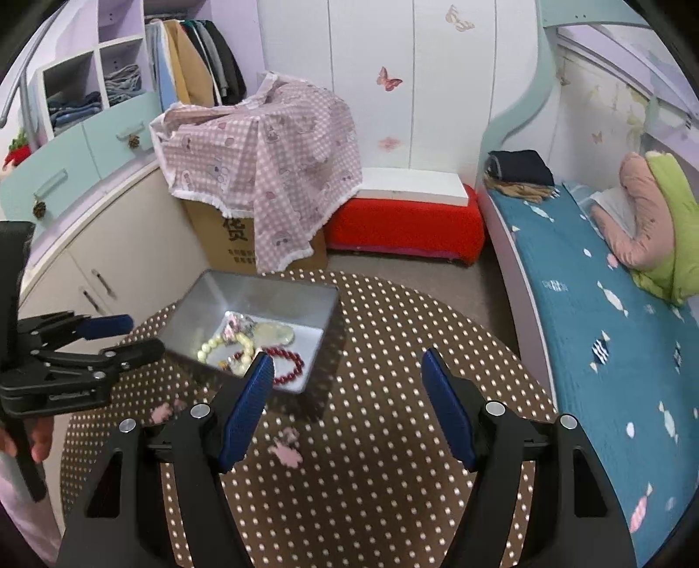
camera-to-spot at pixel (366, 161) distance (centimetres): 138.3
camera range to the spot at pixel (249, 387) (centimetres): 8.5
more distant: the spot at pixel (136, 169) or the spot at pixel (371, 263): spot at pixel (371, 263)
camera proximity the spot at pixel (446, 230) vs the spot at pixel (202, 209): spot at pixel (202, 209)
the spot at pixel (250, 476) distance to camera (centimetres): 17.4
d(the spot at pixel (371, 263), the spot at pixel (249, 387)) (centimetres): 134.8
